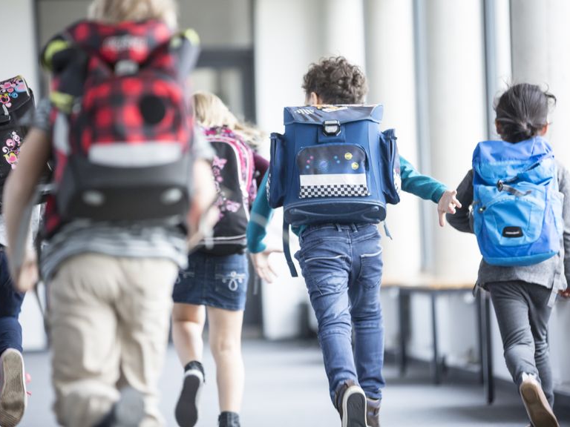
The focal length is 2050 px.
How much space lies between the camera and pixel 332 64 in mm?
7317

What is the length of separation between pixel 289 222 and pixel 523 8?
12.6ft

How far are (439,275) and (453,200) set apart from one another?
7.08 m

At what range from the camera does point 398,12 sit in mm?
16787

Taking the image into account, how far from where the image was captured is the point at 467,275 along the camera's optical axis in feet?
43.9

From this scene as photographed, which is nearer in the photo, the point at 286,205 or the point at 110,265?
the point at 110,265

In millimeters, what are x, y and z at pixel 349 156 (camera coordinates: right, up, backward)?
(214, 189, -6825)

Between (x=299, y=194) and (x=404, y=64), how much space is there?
10.0m

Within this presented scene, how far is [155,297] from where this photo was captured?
416 centimetres

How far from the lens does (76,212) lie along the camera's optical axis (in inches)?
160

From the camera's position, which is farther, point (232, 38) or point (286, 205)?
point (232, 38)

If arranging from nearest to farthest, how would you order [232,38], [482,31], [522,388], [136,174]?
[136,174], [522,388], [482,31], [232,38]

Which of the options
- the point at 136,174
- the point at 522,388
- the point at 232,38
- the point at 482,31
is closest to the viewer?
the point at 136,174

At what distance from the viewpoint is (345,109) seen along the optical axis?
693 cm

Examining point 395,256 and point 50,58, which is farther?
point 395,256

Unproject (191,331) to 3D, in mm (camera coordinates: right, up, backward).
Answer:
(-350, -445, -7716)

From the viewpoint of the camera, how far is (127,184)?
158 inches

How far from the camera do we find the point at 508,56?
14.7m

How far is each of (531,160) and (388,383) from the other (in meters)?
5.62

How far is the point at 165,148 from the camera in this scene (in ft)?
13.4

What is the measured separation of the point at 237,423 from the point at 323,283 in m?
0.89

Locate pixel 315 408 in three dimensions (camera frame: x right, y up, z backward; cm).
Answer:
(16, -99, -1033)

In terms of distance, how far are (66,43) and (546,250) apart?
123 inches
